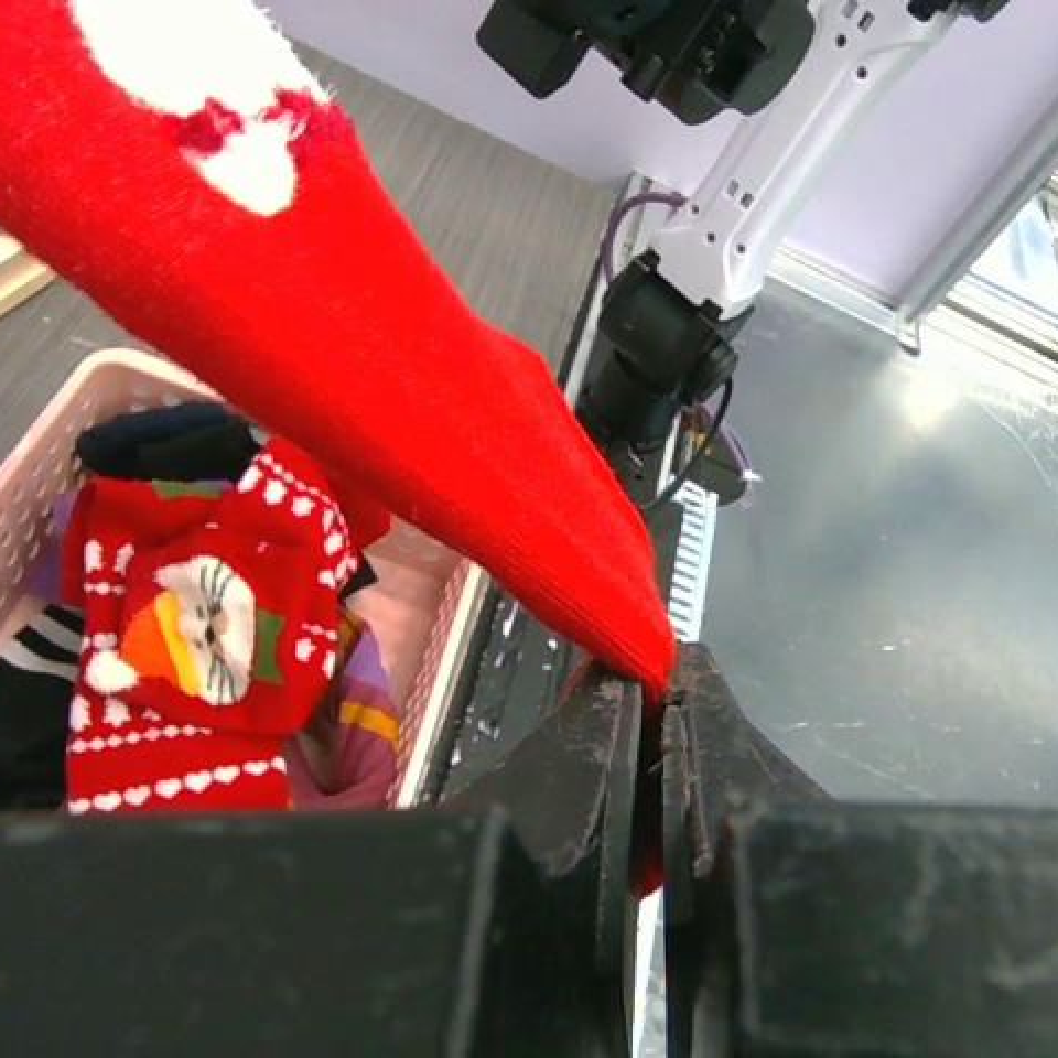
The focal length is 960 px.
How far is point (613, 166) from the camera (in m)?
0.855
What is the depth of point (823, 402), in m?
0.807
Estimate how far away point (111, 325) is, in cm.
56.3
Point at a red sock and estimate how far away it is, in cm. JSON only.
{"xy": [159, 159], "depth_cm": 8.2}
